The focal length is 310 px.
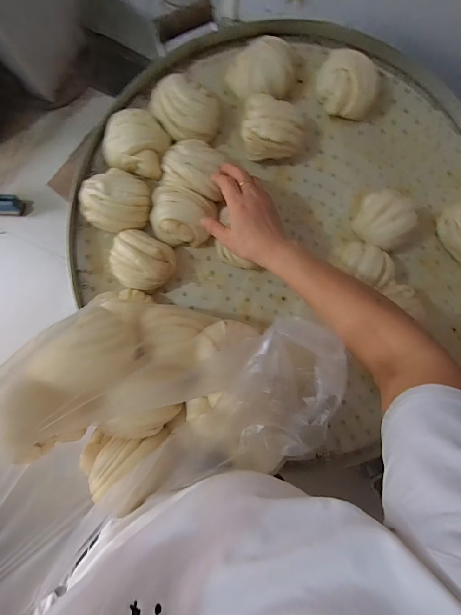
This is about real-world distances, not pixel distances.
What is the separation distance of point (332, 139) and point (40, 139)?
123.1 cm

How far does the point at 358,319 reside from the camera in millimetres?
343

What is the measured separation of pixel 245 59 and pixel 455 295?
0.51 m

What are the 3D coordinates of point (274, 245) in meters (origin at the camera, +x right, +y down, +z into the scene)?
(0.056, -0.078, 0.397)

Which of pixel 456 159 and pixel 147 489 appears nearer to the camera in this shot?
pixel 147 489

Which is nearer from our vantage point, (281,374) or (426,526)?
(426,526)

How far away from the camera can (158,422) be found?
360 millimetres

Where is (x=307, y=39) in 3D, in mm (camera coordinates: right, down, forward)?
(133, -462, 539)

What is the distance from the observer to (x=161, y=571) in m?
0.22

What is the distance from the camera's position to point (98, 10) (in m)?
1.33

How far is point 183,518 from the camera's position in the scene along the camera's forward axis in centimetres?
24.4

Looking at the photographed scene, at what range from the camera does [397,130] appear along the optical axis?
532 millimetres

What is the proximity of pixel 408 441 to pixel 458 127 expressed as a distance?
56.4 centimetres

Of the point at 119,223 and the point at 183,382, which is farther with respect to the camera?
the point at 119,223

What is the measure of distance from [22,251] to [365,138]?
4.524ft

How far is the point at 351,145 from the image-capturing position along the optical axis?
518mm

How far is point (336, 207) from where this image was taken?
0.53 meters

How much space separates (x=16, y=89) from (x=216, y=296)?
1372mm

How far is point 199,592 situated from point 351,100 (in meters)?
0.62

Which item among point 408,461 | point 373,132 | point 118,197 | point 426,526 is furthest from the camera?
point 373,132

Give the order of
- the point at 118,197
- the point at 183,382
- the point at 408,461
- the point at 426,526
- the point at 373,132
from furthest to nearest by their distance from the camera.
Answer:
the point at 373,132, the point at 118,197, the point at 183,382, the point at 408,461, the point at 426,526

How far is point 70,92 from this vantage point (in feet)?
4.22

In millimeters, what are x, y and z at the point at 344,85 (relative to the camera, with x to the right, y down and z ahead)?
(176, -342, 482)
